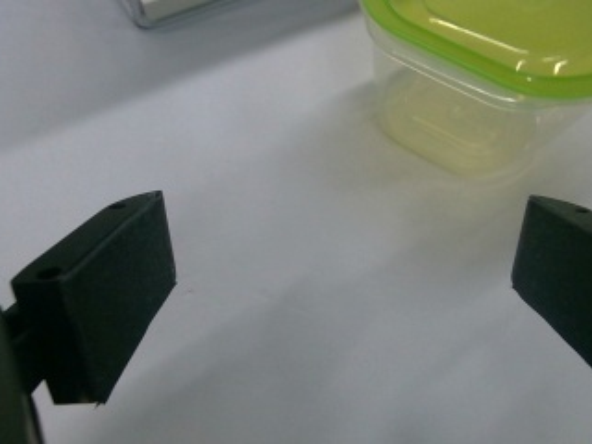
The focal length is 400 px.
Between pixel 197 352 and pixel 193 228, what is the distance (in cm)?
4.6

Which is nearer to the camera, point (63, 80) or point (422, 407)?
point (422, 407)

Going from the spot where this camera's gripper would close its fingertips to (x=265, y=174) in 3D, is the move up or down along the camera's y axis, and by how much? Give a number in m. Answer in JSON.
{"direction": "up", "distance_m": 0.021}

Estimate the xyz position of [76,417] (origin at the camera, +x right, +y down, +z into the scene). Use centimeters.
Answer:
(-6.4, 5.7, 12.1)

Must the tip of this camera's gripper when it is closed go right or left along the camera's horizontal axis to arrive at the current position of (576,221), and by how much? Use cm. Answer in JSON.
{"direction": "right", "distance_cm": 4.3}

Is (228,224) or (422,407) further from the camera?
(228,224)

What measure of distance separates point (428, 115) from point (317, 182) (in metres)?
0.065

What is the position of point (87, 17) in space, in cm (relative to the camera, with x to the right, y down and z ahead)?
(-10.8, -10.6, 21.3)

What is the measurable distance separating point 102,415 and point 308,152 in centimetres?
11.8

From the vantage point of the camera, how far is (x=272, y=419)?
12.0cm

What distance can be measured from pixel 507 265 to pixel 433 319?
0.124 ft

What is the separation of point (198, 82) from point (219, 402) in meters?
0.140

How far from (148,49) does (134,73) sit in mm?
18

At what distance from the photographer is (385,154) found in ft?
0.562

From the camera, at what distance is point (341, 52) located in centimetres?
20.3

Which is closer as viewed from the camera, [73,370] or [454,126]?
[73,370]

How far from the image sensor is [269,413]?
121 mm

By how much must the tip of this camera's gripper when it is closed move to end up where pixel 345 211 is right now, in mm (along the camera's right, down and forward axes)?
(4, -6, 46)

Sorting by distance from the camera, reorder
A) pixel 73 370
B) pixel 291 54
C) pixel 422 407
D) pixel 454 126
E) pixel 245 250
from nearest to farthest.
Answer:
pixel 73 370 → pixel 422 407 → pixel 245 250 → pixel 454 126 → pixel 291 54

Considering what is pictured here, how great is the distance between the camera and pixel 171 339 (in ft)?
0.433

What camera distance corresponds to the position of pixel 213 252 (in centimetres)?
14.7

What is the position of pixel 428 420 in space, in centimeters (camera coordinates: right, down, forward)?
(4.1, 6.1, 12.0)

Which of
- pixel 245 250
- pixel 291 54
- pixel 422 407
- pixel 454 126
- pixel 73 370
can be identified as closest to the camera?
pixel 73 370

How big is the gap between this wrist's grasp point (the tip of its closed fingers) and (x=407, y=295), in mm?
45

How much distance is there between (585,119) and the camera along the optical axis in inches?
7.22

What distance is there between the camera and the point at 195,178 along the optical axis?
6.45 inches

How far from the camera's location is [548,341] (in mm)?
133
